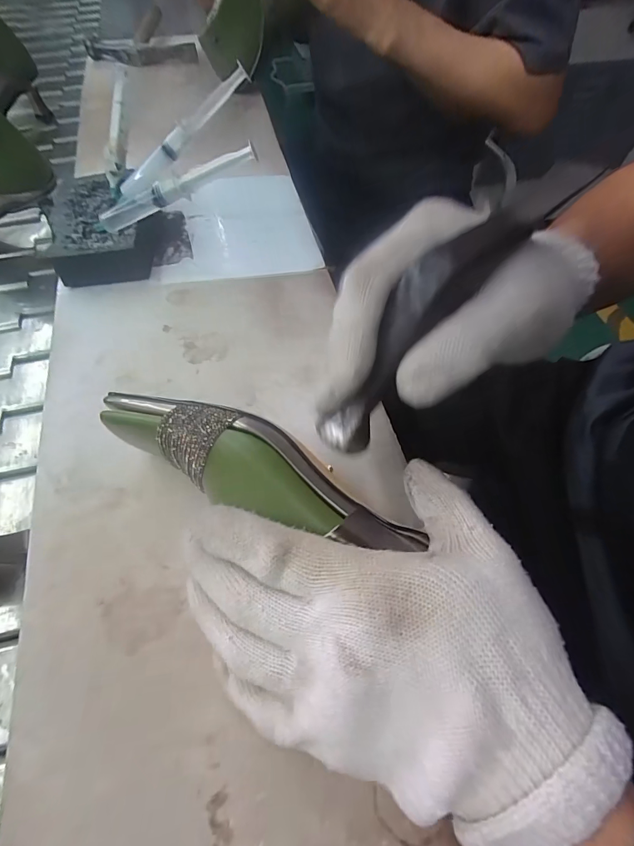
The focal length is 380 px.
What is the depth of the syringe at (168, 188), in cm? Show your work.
Edges: (100, 226), (253, 148)
Real size ≈ 14.6 cm
Size in the image = √((253 - 100)² + (226 - 148)²) = 172 px
Distance = focal length · real size / size in the image = 380 · 14.6 / 172 = 32.3 cm
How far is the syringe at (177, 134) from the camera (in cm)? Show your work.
Edges: (244, 69), (120, 204)
Real size ≈ 15.8 cm
Size in the image = √((244 - 120)² + (204 - 69)²) = 183 px
Distance = focal length · real size / size in the image = 380 · 15.8 / 183 = 32.8 cm
